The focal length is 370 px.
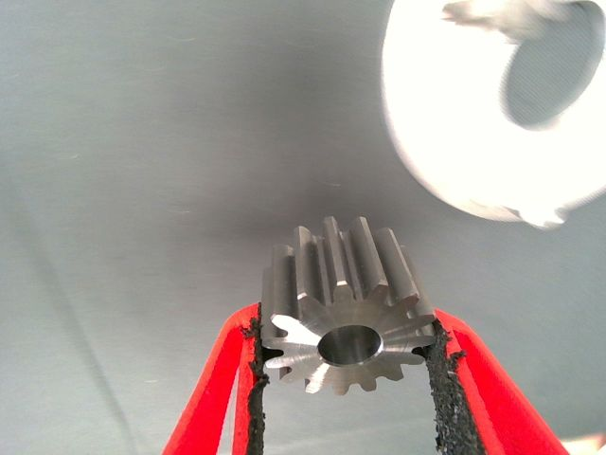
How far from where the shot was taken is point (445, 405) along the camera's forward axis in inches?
3.10

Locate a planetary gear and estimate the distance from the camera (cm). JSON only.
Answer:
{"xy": [343, 318], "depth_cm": 7.9}

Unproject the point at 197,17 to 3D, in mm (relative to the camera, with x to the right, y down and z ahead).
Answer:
(-40, -76, 131)

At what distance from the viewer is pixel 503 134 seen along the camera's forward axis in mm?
161

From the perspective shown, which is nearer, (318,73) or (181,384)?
(318,73)

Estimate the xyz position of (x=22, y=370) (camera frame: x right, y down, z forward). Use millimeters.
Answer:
(-152, 74, 193)

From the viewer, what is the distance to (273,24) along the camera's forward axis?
0.135 meters

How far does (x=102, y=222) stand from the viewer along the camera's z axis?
0.161 metres

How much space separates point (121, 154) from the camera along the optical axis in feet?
0.488

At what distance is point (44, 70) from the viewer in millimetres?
132

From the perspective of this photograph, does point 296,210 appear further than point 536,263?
No

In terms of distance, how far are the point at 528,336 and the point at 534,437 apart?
197mm

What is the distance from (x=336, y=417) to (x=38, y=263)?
0.195 metres

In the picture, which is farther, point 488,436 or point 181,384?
point 181,384

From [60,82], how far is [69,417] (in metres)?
0.188

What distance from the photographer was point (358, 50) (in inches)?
5.58

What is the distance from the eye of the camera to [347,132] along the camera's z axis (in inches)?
6.15
